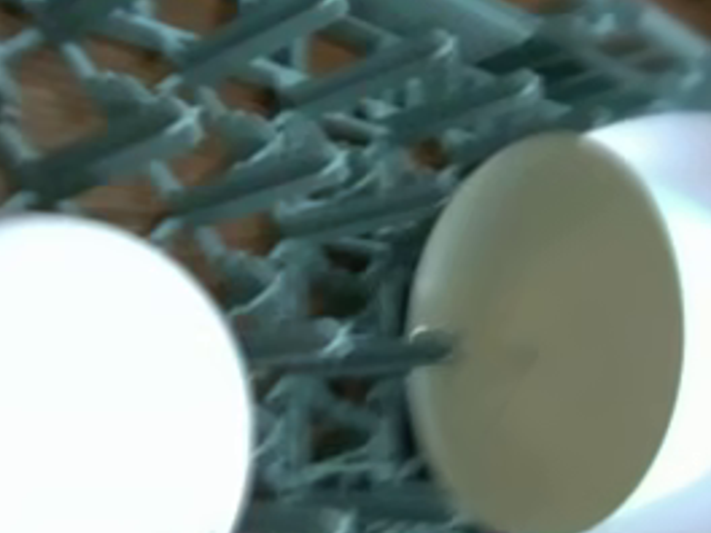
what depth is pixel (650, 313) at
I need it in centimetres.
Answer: 21.6 cm
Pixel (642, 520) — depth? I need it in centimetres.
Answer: 32.7 cm
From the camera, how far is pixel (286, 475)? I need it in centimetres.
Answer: 32.0 cm
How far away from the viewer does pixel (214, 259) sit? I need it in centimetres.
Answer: 31.5 cm
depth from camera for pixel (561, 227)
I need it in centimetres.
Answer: 24.5 cm
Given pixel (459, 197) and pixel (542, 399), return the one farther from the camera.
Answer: pixel (459, 197)
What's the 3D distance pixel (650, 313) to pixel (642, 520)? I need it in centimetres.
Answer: 14.5 cm
